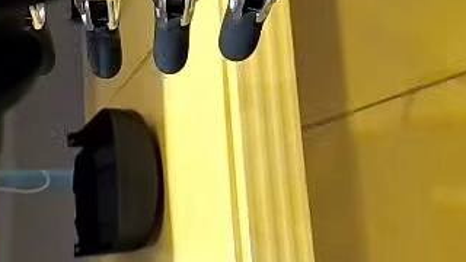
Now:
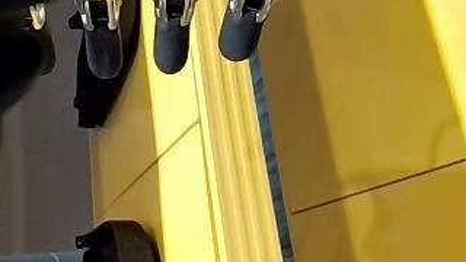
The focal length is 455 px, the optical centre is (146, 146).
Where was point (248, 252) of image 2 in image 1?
[265, 128]
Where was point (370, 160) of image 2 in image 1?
[381, 71]
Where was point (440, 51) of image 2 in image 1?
out of view
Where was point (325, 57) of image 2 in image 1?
out of view
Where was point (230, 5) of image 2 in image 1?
on the gripper
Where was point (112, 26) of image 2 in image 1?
on the gripper
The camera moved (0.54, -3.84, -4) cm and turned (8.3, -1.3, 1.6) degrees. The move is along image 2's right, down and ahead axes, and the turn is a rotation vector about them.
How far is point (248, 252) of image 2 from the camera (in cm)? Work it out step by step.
Same point in image 1: (265, 128)
Lens distortion: small
Corrected for the turn = (265, 128) rotated by (-8.3, 1.3, -1.6) degrees = (277, 191)
Shift in y = 191 - 252 = -61 px
Pixels from centre = 191 - 146 = 45 px
Depth = (focal length * move down - pixels from centre * move ahead) / shift = (455 * (-3.84) - 45 * (-4)) / (-61) = (-1747.2 - (-180)) / (-61) = -1567.2 / (-61) = 25.7 cm
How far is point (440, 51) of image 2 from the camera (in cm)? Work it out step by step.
Same point in image 1: out of view, so can't triangulate
Depth by eye ~ 52.0 cm
